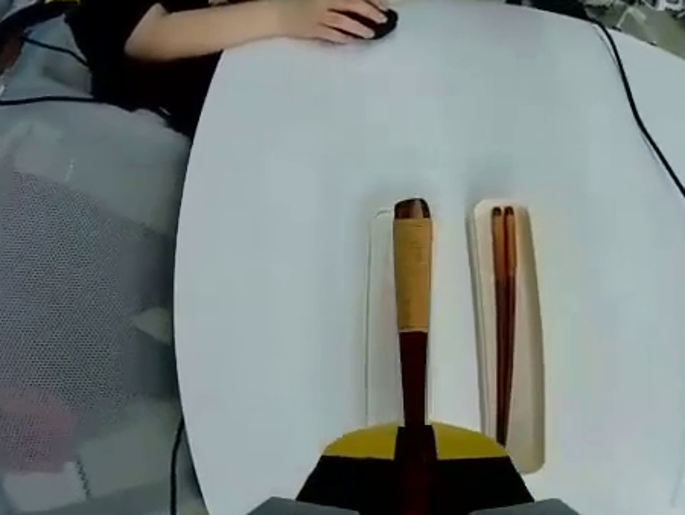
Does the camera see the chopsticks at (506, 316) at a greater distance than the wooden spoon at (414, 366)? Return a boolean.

true

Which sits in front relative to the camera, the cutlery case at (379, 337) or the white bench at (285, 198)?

the cutlery case

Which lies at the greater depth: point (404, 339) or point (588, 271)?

point (588, 271)

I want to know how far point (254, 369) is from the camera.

28 centimeters

